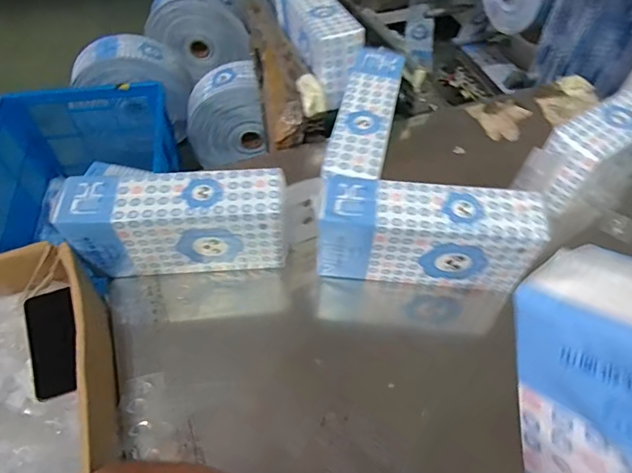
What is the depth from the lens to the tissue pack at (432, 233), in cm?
72.6
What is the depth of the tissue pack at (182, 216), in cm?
73.1
